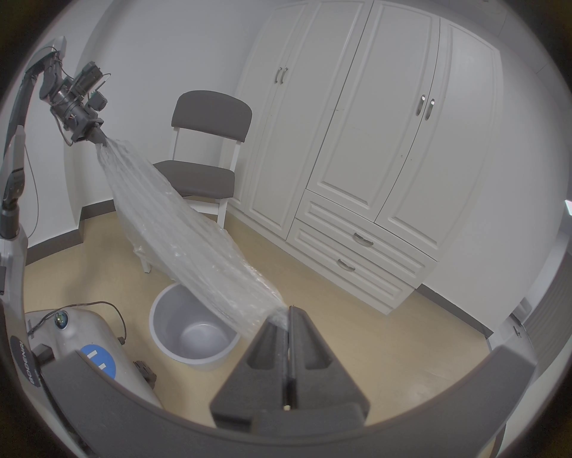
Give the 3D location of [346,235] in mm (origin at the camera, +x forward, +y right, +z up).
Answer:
(779, 319, -32)

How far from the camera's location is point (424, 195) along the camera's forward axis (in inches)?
21.19

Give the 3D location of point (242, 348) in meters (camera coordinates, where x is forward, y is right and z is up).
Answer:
(0.459, -0.155, -0.425)

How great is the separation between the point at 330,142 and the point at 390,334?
1.078 m

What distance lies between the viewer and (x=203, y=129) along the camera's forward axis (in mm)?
613

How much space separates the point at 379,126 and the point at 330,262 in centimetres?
74.9

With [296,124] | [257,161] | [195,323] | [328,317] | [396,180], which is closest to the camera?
[195,323]

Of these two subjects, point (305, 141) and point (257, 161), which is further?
point (257, 161)

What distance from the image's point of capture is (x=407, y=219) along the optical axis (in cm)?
60.4

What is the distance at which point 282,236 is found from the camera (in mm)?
1016

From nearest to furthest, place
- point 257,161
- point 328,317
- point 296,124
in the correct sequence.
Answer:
point 328,317 < point 296,124 < point 257,161

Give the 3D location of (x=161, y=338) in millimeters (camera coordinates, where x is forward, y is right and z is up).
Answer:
(240, -280, -243)

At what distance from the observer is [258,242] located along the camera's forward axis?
1.047 m

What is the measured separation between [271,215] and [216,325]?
2.341 feet

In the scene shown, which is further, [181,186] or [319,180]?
[319,180]

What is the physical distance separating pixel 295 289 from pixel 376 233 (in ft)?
1.648

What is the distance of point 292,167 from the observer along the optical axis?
2.757ft

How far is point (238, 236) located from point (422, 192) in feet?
3.519

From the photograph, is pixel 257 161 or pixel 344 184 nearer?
pixel 344 184

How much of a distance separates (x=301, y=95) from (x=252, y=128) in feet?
1.265

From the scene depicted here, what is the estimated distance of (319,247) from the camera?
0.890m

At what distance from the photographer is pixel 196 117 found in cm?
57.1

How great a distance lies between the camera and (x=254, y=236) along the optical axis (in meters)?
1.098
